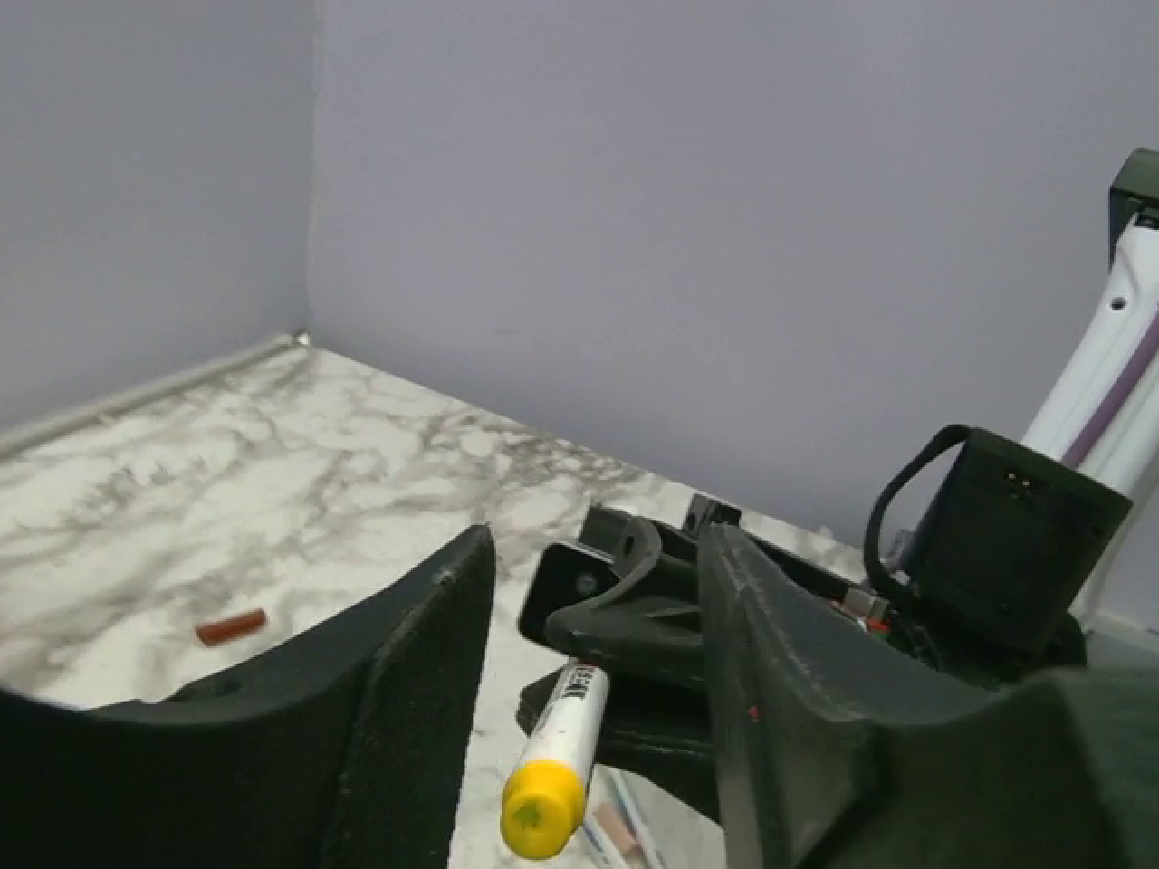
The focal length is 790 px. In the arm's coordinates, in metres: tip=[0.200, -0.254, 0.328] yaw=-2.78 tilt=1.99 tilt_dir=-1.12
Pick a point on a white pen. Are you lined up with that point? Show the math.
White pen: at (569, 743)
Going straight down, the gripper lands at: (571, 653)
Offset right in the picture ~ 0.001 m
Offset up in the picture ~ -0.026 m
Picture right, in the arm's axes = (cos(yaw), sin(yaw)) = (cos(-2.78), sin(-2.78)) = (-0.935, -0.354)
Picture up, in the arm's axes = (-sin(yaw), cos(yaw)) = (0.354, -0.935)
Move = offset right * picture right + offset up * picture up = 0.001 * (-0.935, -0.354) + (-0.026) * (0.354, -0.935) = (-0.010, 0.024) m
Goal = tip + move = (0.200, -0.254) + (-0.010, 0.024) = (0.190, -0.230) m
Length of the move = sqrt((-0.010)**2 + 0.024**2) = 0.026 m
Lined up (within 0.02 m)? 0.026 >= 0.02, so no
